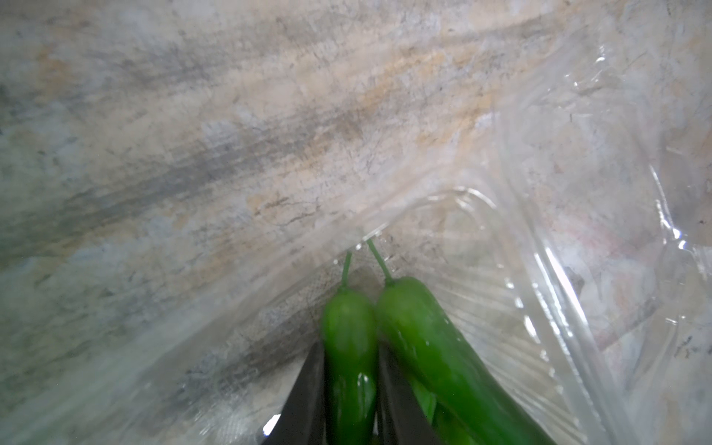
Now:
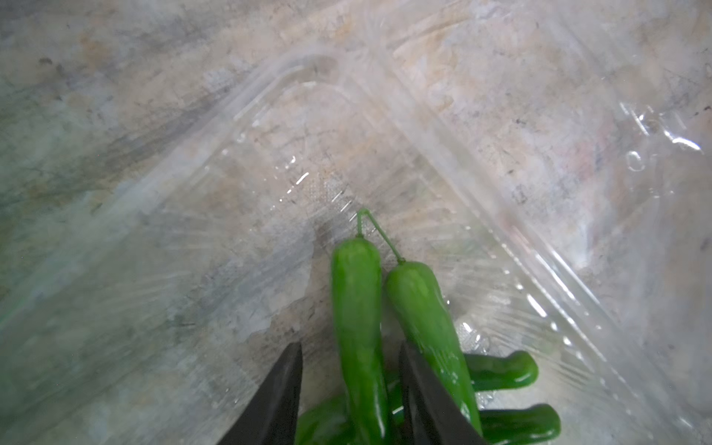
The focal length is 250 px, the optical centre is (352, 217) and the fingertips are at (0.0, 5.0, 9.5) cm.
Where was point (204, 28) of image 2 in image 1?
[207, 66]
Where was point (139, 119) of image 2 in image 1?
[112, 171]
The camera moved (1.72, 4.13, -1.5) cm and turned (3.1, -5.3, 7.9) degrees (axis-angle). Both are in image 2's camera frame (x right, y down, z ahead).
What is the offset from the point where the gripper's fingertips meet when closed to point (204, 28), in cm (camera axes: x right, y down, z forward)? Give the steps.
Same point in image 1: (207, 66)
Lens distortion: small
With the camera's turn undone = (207, 66) rotated by (-3.1, 5.3, -7.9) degrees = (223, 109)
Disparity in y = 109 - 28 = 81 px
Pixels from centre = 109 - 217 = -108 px
Depth = (focal length · move down - pixels from centre · move ahead) / disparity = (250 · 4.13 - (-108) · (-1.5)) / 81 = (1032.5 - 162) / 81 = 870.5 / 81 = 10.7 cm
Right of the camera ≈ -6.4 cm
Down from the camera ≈ -7.6 cm
Offset = (right, down, depth) - fingertips = (-6.4, -7.6, 10.7) - (0.0, 5.0, 9.5) = (-6.4, -12.6, 1.2) cm
Between the fingers? no
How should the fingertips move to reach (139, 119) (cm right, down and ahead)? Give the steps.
Same point in image 1: (112, 171)
Lens distortion: small
With the camera's turn undone = (112, 171) rotated by (-3.1, 5.3, -7.9) degrees = (151, 217)
Disparity in y = 217 - 119 = 98 px
Pixels from centre = 217 - 217 = 0 px
Depth = (focal length · move down - pixels from centre · move ahead) / disparity = (250 · 4.13 - 0 · (-1.5)) / 98 = (1032.5 - 0) / 98 = 1032.5 / 98 = 10.5 cm
Right of the camera ≈ -9.0 cm
Down from the camera ≈ -3.9 cm
Offset = (right, down, depth) - fingertips = (-9.0, -3.9, 10.5) - (0.0, 5.0, 9.5) = (-9.0, -8.9, 1.0) cm
Between the fingers? no
